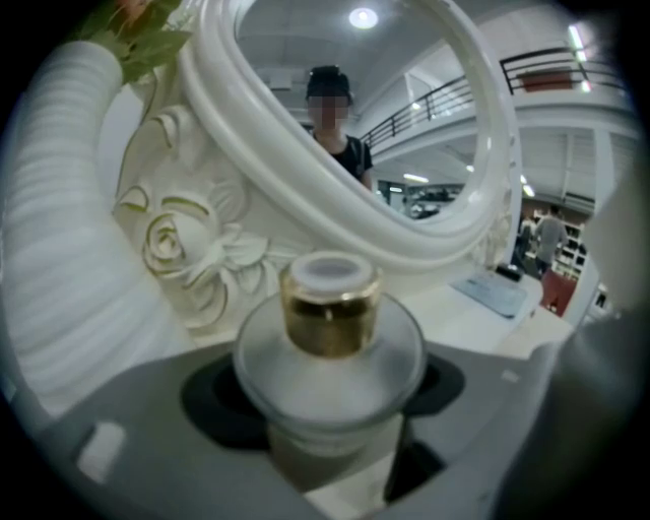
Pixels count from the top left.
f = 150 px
### Range to point <232, 188> in centimeters?
8.8 centimeters

### distance point <314, 174> and point <393, 223>
Use centimeters.
7.6 centimeters

### Estimate how far from the lens point <393, 223> is. Use centimeters.
12.3 centimeters

### Tell me the distance between the camera and point <314, 174>. Use centimeters.
9.2 centimeters

